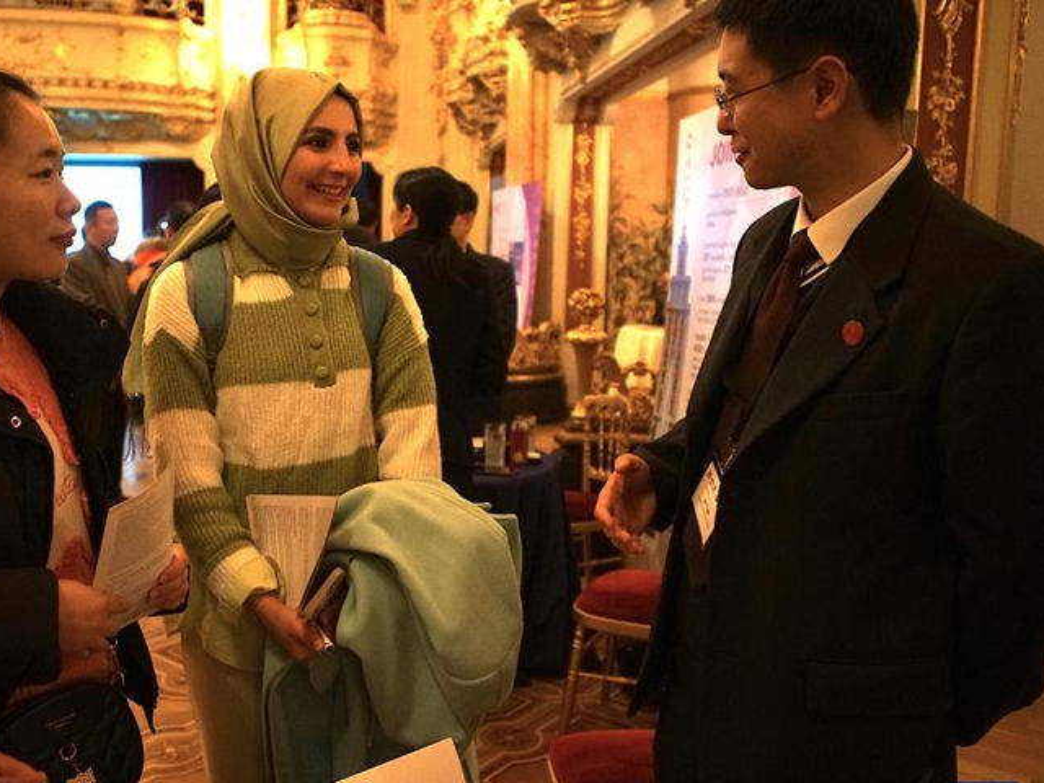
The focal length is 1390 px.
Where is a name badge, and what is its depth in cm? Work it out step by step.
Location: (707, 501)
Opposite edges: (702, 545), (712, 460)
Size in pixels = √((712 − 702)² + (545 − 460)²) = 86 px
Physical size ≈ 9.9 cm
Depth = focal length × physical size / size in pixels = 1390 × 9.9 / 86 = 160.0 cm
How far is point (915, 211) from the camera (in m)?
1.478
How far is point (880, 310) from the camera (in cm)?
145.0
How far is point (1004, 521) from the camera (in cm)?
138.6
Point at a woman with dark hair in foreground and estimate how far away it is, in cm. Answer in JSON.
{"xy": [0, 413], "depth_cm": 141.7}
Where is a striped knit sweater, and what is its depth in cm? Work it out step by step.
Location: (276, 418)
Opposite edges: (188, 627), (345, 245)
Size in pixels = √((345 − 188)² + (627 − 245)²) = 413 px
Physical size ≈ 54.8 cm
Depth = focal length × physical size / size in pixels = 1390 × 54.8 / 413 = 184.4 cm
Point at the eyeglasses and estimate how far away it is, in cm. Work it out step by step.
Location: (734, 97)
Opposite edges: (716, 103), (814, 64)
Size in pixels = √((814 − 716)² + (103 − 64)²) = 105 px
Physical size ≈ 12.1 cm
Depth = focal length × physical size / size in pixels = 1390 × 12.1 / 105 = 160.2 cm
